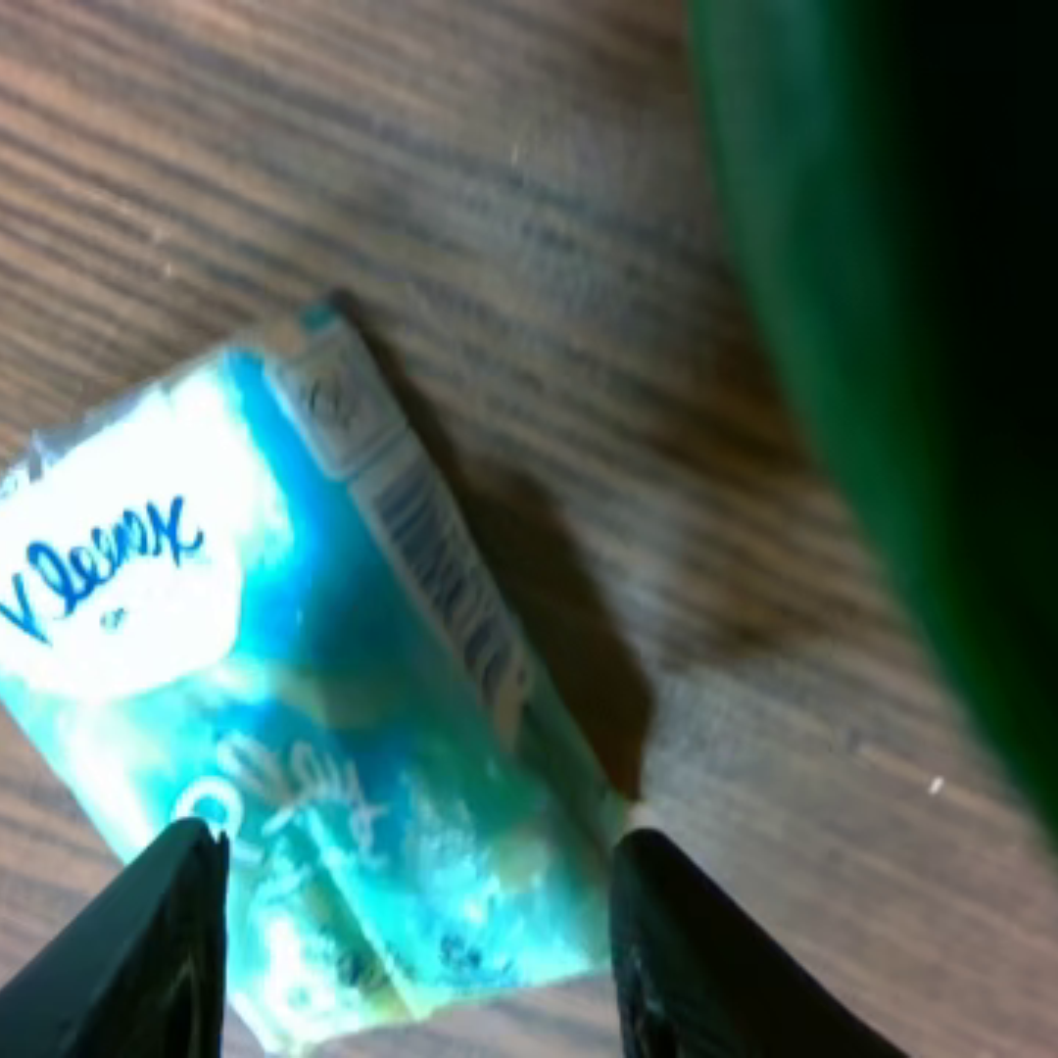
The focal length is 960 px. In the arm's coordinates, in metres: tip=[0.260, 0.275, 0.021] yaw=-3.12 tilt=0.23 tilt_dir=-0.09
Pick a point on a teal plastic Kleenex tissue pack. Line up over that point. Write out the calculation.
Teal plastic Kleenex tissue pack: at (213, 601)
Spot straight below the gripper: (458, 826)
Gap right in the image ≈ -0.024 m
Gap up in the image ≈ 0.025 m
Image right, in the arm's axes = (cos(yaw), sin(yaw)) = (cos(-3.12), sin(-3.12)) = (-1.000, -0.022)
Image up, in the arm's axes = (-sin(yaw), cos(yaw)) = (0.022, -1.000)
Move = gap right × image right + gap up × image up = -0.024 × (-1.000, -0.022) + 0.025 × (0.022, -1.000) = (0.025, -0.024) m
New position = tip + move = (0.260, 0.275) + (0.025, -0.024) = (0.285, 0.251) m
Distance to move = √(0.025² + (-0.024)²) = 0.035 m
Lined up before moving (within 0.02 m)? 0.035 ≥ 0.02, so no
